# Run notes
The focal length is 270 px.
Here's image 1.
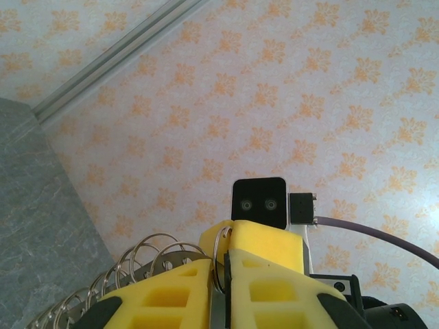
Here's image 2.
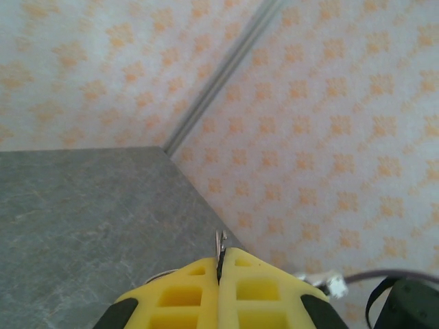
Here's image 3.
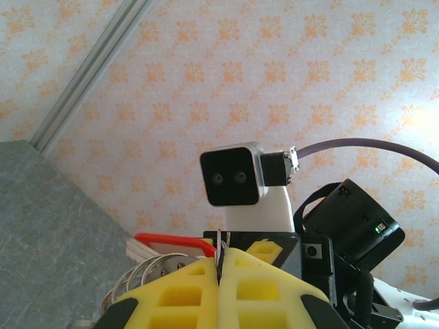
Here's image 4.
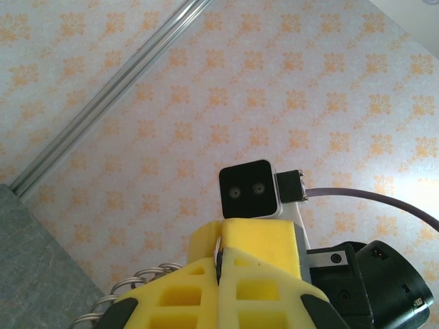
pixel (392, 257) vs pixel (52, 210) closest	pixel (392, 257)
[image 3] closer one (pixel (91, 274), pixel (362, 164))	pixel (91, 274)
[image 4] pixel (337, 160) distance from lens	24.9 inches
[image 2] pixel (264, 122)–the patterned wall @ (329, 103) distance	6.9 inches
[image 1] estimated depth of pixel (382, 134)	20.4 inches
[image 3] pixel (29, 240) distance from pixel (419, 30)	33.5 inches
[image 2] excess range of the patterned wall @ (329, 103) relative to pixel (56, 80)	7.2 inches
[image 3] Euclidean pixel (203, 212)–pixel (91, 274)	11.3 inches
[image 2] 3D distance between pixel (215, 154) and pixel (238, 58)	11.4 inches
